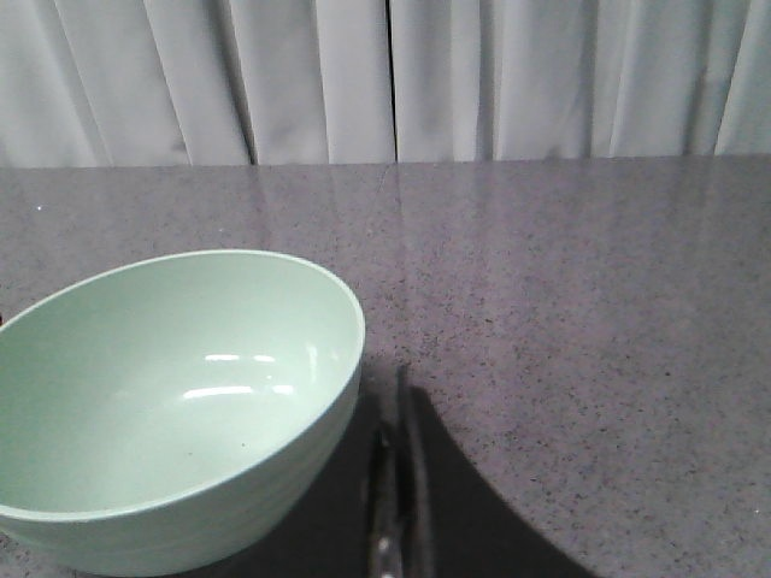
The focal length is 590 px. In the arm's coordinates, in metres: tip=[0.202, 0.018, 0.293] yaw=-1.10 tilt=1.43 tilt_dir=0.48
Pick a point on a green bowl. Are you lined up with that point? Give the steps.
Green bowl: pixel (177, 390)
Where the gripper would land, going straight down: below the image
Error right in the image ~ -0.150 m
Error up in the image ~ 0.209 m
Image right, in the arm's axes = (cos(yaw), sin(yaw)) = (cos(-1.10), sin(-1.10)) = (0.454, -0.891)
Image up, in the arm's axes = (-sin(yaw), cos(yaw)) = (0.891, 0.454)
Move = error right * image right + error up * image up = -0.150 * (0.454, -0.891) + 0.209 * (0.891, 0.454) = (0.118, 0.229) m
New position = tip + move = (0.202, 0.018) + (0.118, 0.229) = (0.320, 0.247) m
Length of the move = sqrt(0.118**2 + 0.229**2) = 0.258 m
Lined up (within 0.02 m)? 0.258 >= 0.02, so no
